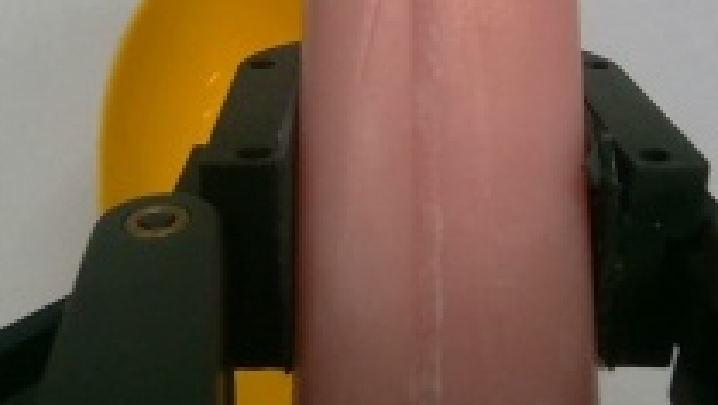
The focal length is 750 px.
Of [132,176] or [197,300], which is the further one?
[132,176]

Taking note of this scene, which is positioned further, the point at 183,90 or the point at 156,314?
the point at 183,90

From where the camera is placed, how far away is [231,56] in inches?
6.62

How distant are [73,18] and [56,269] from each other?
72 mm

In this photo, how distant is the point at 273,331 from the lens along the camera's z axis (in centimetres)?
8.4

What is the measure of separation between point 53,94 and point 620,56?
0.529 feet

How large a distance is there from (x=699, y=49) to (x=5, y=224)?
199 millimetres

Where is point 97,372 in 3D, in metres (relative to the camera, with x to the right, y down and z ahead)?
(-0.020, 0.013, 0.059)

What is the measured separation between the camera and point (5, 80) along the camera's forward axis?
0.209m

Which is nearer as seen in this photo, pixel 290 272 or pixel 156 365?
pixel 156 365

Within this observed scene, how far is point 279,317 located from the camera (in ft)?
0.272

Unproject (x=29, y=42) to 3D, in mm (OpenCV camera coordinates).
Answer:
(-95, -46, 212)

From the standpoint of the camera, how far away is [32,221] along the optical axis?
20.2 cm

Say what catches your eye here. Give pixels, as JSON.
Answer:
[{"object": "pink sausage", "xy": [441, 159]}]

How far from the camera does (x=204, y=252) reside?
7.3 centimetres

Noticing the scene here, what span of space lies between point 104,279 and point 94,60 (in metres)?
0.158

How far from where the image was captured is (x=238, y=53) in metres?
0.168

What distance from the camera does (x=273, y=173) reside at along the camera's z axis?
78mm
